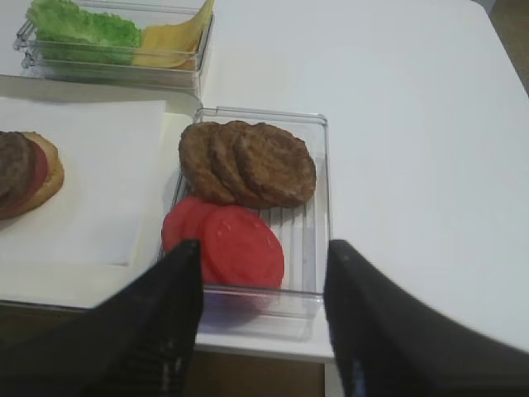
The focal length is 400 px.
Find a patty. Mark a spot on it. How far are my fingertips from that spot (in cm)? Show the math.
Where the fingertips would meet: pixel (265, 268), depth ≈ 12.2 cm
Patty: pixel (208, 188), depth ≈ 34.4 cm
Ahead = object depth - fingertip depth = 34.4 - 12.2 = 22.2 cm
Right of the fingertips ≈ -4.9 cm
Down from the fingertips ≈ -2.3 cm
Straight-line distance = √(ahead² + right² + down²) = √(22.2² + (-4.9)² + (-2.3)²) = 22.9 cm
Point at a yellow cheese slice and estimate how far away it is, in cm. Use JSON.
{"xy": [168, 47], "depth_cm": 48.1}
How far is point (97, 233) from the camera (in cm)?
36.3
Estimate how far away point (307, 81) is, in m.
0.52
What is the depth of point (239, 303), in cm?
31.5
